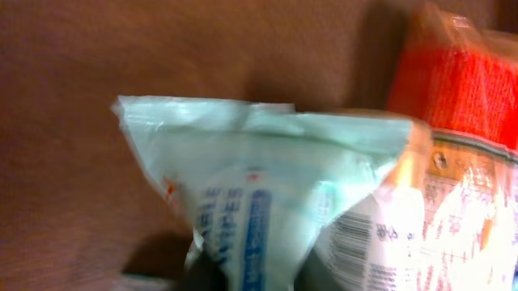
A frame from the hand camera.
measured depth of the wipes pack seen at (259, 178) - 3.1 in
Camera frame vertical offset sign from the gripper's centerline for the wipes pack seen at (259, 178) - Up
